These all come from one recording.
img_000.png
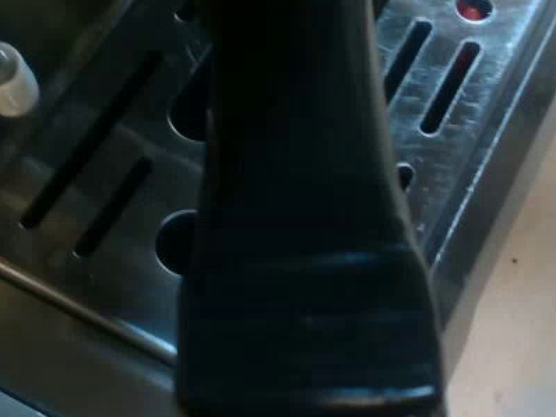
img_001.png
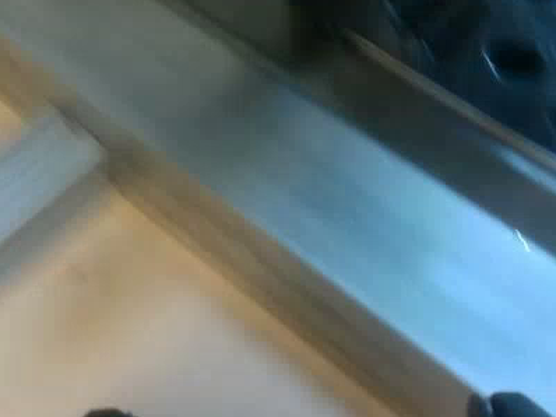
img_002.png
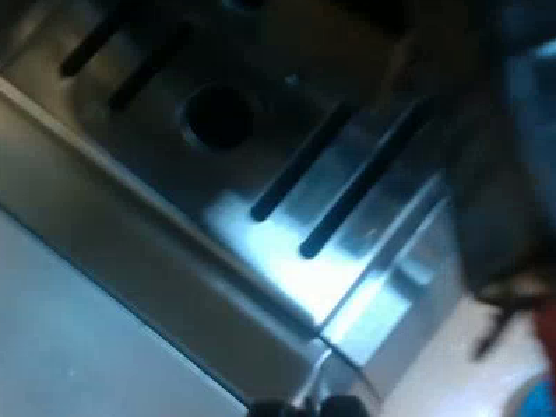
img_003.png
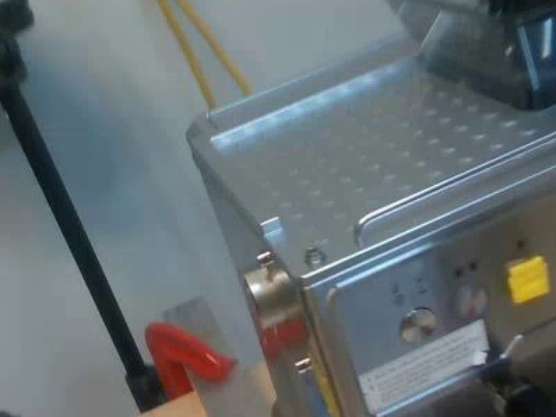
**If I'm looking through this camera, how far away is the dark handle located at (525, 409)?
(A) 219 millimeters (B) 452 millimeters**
B

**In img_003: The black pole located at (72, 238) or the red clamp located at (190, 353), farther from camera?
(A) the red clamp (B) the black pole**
B

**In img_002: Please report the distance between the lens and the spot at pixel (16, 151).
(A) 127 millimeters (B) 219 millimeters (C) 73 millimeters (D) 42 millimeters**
B

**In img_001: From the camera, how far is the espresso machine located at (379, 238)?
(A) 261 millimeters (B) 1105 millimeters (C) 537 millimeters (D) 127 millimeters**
A

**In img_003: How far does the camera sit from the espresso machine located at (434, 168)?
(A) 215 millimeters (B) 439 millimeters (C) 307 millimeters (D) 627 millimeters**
B

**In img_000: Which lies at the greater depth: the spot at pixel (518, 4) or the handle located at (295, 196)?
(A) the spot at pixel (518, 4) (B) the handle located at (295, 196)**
A

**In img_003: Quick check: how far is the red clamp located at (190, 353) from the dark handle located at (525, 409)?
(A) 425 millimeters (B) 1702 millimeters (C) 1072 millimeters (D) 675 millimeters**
A

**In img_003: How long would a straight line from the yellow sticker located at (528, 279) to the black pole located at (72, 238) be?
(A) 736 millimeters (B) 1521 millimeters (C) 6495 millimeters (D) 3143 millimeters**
A

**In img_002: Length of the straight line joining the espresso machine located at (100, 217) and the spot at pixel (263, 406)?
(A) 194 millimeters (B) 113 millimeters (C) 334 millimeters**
B

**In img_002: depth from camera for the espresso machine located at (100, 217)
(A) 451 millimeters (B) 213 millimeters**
B

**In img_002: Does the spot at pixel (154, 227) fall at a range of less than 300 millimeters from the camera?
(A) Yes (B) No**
A

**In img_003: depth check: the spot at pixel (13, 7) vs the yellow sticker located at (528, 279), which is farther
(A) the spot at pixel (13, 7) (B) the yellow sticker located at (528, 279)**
A

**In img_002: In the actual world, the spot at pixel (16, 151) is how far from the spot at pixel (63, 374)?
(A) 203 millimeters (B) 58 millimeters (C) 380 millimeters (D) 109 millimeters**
B

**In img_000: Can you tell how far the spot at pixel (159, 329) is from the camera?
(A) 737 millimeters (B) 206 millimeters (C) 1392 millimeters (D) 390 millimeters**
B

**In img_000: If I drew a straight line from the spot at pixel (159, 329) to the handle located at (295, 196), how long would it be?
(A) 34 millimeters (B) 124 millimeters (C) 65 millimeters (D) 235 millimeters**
B

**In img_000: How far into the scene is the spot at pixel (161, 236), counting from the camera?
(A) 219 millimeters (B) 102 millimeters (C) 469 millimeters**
A

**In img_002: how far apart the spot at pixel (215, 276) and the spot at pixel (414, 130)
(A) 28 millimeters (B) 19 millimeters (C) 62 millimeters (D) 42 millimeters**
C

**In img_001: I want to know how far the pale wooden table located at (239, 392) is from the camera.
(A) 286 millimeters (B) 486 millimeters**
A

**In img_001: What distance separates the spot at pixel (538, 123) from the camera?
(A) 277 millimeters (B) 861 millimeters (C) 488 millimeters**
A

